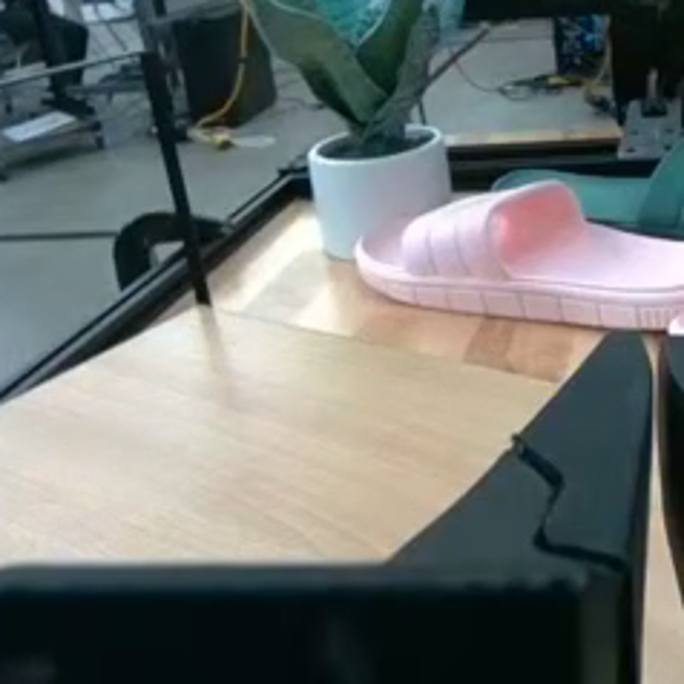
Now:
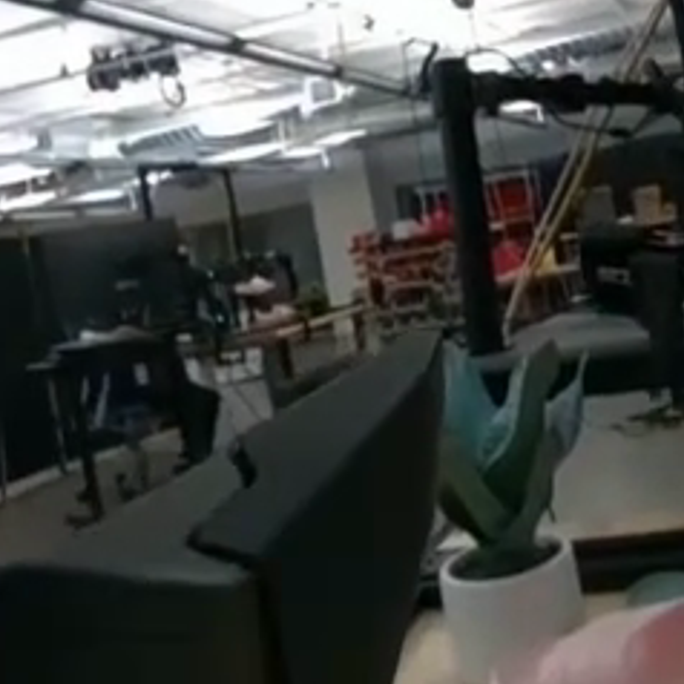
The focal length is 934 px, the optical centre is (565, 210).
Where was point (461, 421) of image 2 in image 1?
[336, 4]
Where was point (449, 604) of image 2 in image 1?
[319, 188]
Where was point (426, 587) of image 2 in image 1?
[295, 179]
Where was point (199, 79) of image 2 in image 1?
out of view
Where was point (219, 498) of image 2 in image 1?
on the gripper
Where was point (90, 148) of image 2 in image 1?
out of view
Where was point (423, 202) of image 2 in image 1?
out of view
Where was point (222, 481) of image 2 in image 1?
on the gripper
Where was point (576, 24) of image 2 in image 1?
out of view
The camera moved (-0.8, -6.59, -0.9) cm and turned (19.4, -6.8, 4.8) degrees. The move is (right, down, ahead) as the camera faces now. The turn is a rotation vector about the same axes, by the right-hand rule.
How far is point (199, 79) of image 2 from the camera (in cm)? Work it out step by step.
In image 1: out of view, so can't triangulate
Estimated depth: about 536.3 cm
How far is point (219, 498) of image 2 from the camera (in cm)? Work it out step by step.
In image 1: it moves with the camera, so can't triangulate
Estimated depth: about 6.6 cm
